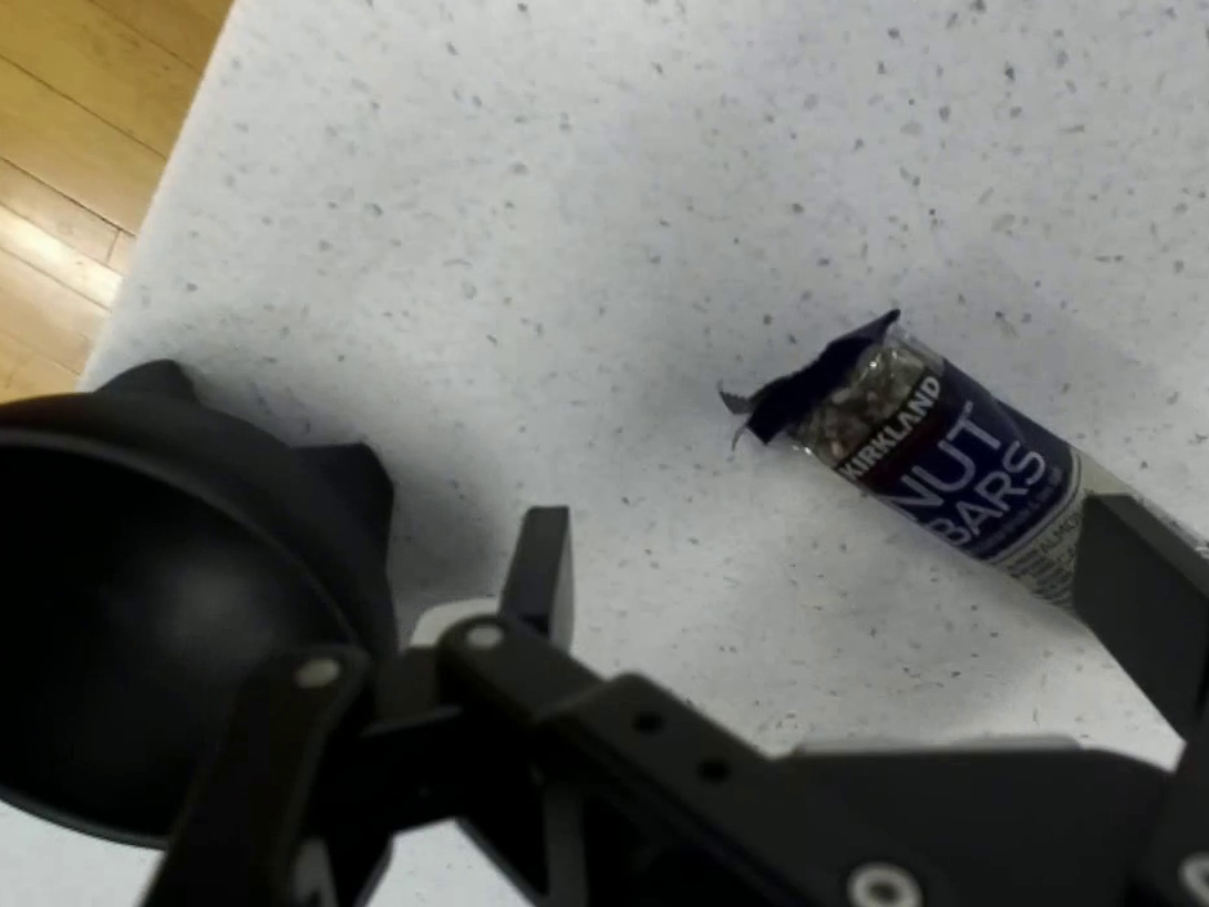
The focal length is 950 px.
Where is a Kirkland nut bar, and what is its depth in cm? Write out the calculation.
Pixel: (895, 419)
Opposite edges: (892, 505), (970, 378)
Size in the image = √((970 − 892)² + (505 − 378)²) = 149 px
Physical size ≈ 3.3 cm
Distance = focal length × physical size ÷ size in the image = 950 × 3.3 ÷ 149 = 21.0 cm
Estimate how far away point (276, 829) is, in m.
0.085
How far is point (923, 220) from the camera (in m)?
0.201
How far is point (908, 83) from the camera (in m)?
0.187
